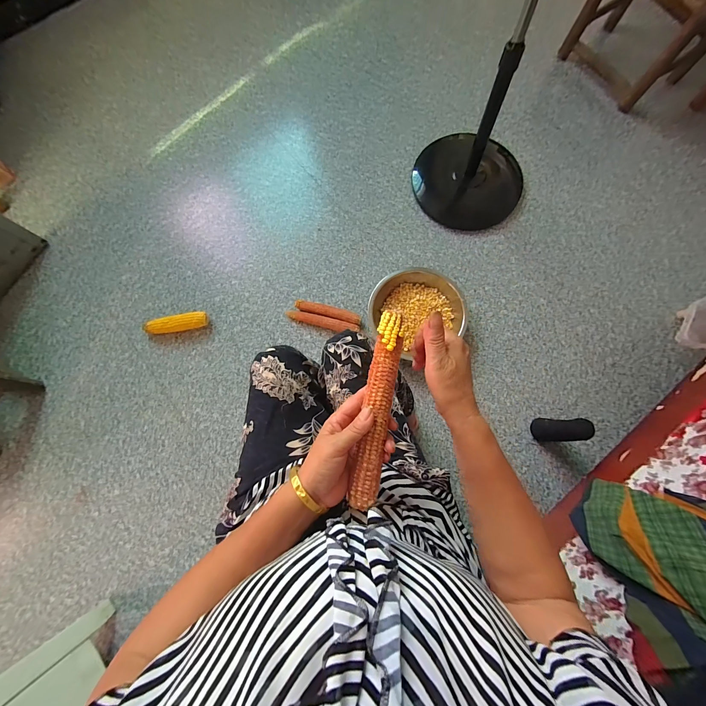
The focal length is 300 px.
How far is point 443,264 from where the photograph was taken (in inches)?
39.04

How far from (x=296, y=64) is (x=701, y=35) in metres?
1.40

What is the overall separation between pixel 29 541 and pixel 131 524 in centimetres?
26.3

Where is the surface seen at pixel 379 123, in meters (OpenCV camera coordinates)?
(0.098, -0.856, 1.132)

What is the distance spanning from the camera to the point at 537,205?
103.9 cm

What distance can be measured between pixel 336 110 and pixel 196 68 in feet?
2.05

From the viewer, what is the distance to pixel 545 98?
45.61 inches

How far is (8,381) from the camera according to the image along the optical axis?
803 millimetres

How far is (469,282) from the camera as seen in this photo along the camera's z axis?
978 millimetres

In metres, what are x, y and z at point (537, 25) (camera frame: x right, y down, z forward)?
(0.767, -1.362, 1.263)

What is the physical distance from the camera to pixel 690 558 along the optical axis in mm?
388

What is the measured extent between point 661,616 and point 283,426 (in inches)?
22.16

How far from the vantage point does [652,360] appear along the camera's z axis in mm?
924

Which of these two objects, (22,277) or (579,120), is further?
(579,120)

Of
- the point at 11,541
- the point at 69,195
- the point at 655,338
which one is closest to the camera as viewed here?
the point at 11,541

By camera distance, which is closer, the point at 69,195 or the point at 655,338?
the point at 655,338

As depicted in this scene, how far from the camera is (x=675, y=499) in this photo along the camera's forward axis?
473mm

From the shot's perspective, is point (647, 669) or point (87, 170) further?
point (87, 170)

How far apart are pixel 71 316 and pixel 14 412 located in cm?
31.6

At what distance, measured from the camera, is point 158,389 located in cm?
91.4

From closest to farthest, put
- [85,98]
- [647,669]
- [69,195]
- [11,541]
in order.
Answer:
[647,669] < [11,541] < [69,195] < [85,98]

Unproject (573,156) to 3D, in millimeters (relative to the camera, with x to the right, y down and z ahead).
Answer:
(788, -703, 1085)

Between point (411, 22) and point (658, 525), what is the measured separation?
5.999ft
